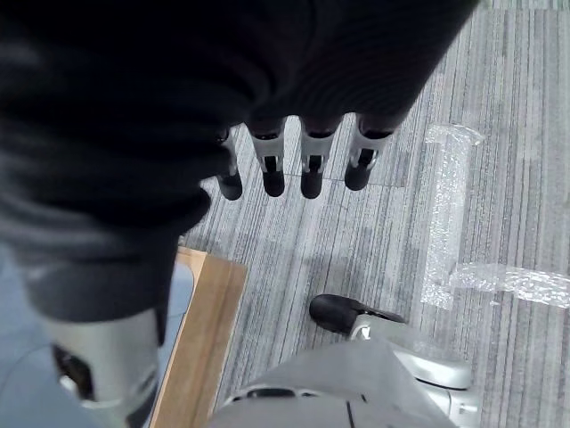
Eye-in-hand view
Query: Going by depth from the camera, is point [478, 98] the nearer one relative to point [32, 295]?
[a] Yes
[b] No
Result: [b] No
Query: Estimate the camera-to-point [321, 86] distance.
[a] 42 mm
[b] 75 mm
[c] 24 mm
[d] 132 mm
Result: [b] 75 mm
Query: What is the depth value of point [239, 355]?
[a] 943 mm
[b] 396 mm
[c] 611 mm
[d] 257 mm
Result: [c] 611 mm
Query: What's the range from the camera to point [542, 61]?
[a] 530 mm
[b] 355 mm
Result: [a] 530 mm
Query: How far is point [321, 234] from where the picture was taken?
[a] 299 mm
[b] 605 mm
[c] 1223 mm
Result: [b] 605 mm
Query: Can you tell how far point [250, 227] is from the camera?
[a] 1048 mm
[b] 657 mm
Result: [b] 657 mm
